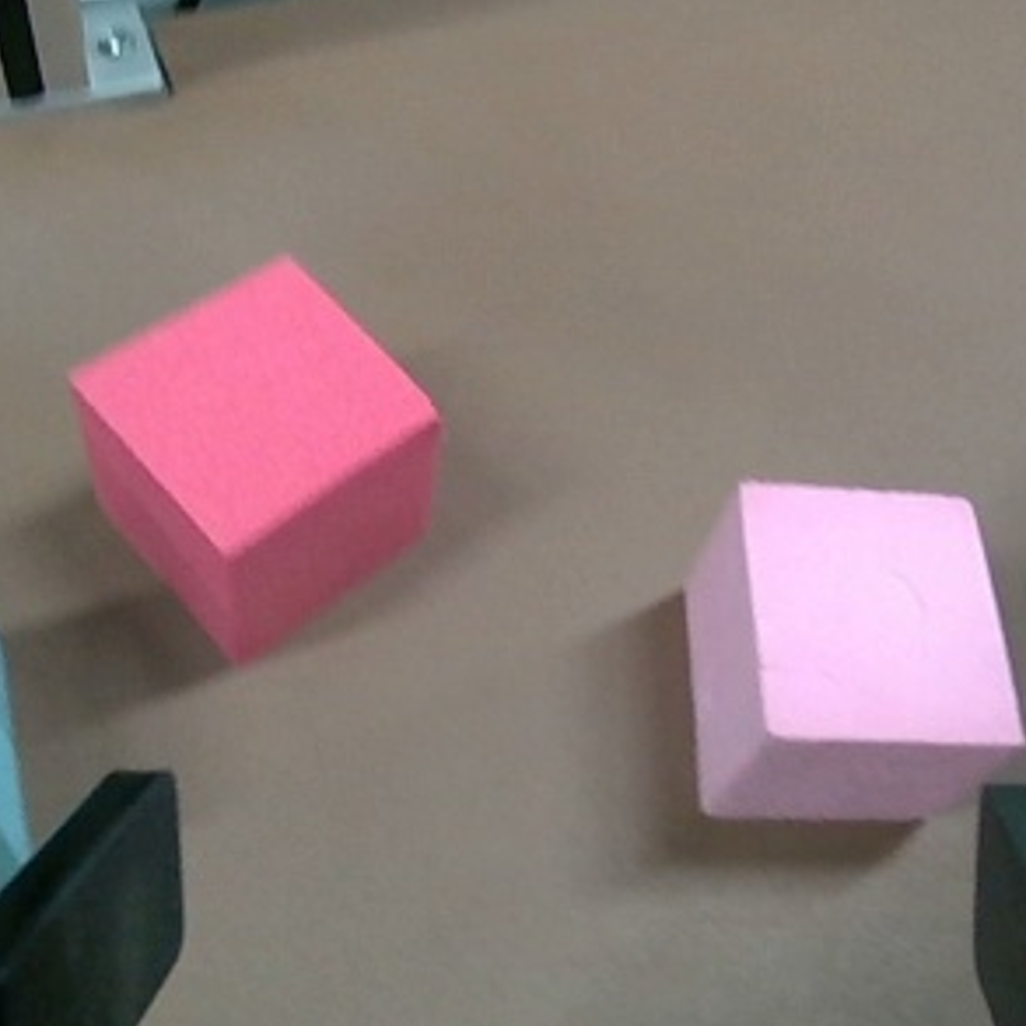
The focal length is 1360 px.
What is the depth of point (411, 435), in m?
0.317
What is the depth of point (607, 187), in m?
0.454
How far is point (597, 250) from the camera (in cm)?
43.8
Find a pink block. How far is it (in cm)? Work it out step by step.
Pixel: (849, 653)
Opposite edges: (854, 488), (854, 821)
Size in pixels = 821 - 488 = 333 px
True size ≈ 8.2 cm
Depth = focal length · true size / size in pixels = 1360 · 8.2 / 333 = 33.5 cm
